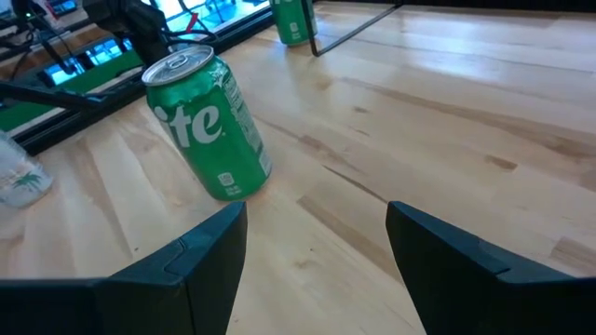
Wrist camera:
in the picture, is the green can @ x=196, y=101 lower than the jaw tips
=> No
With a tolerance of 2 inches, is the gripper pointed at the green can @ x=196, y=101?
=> No
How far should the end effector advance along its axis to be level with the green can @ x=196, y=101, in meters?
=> About 0.109 meters
